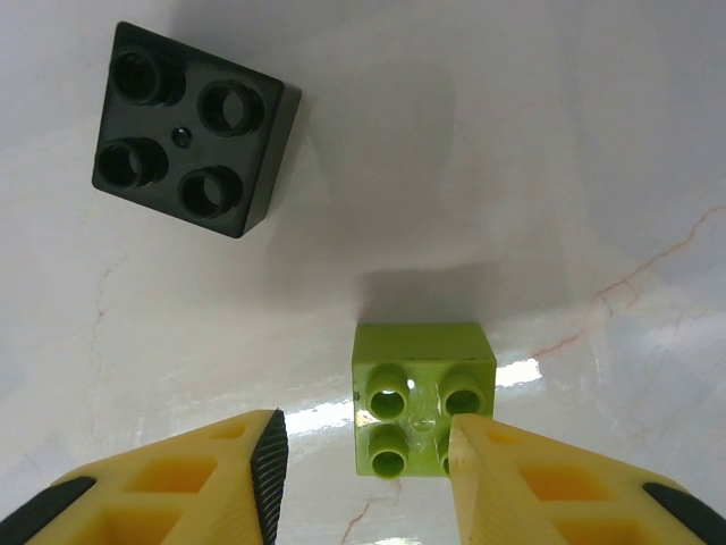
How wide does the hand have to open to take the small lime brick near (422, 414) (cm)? About 3 cm
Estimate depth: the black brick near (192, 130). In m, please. About 0.08 m
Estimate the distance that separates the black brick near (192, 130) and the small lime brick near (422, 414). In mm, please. About 76 mm
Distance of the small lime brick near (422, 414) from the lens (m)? About 0.10 m
